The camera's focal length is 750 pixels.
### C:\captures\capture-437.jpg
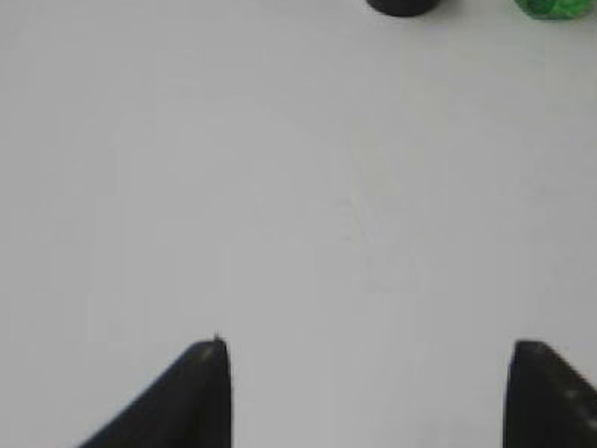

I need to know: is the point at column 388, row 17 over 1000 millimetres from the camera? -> No.
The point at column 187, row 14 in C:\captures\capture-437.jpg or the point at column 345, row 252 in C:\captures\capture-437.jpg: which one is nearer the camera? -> point at column 345, row 252 in C:\captures\capture-437.jpg
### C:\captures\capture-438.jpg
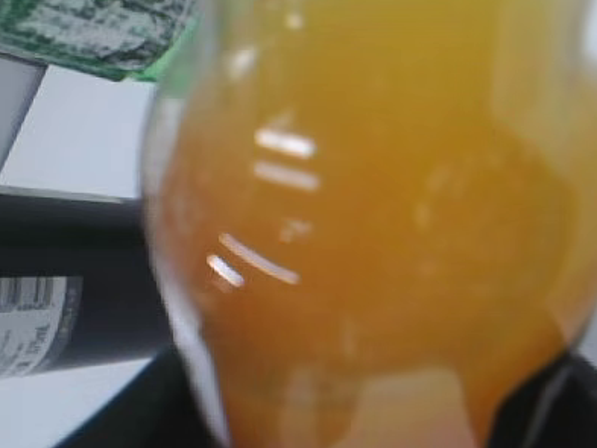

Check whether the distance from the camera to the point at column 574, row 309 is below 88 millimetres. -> No.
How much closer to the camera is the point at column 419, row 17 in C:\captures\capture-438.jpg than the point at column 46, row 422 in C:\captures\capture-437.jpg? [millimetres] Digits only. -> 109
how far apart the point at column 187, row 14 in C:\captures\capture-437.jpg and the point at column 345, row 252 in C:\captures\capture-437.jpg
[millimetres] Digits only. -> 239
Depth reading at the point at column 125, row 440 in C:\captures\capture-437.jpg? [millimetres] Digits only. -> 90
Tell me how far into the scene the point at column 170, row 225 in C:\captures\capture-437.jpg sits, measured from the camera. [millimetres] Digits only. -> 417
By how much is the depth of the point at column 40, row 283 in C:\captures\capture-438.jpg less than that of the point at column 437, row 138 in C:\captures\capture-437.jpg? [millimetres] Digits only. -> 226
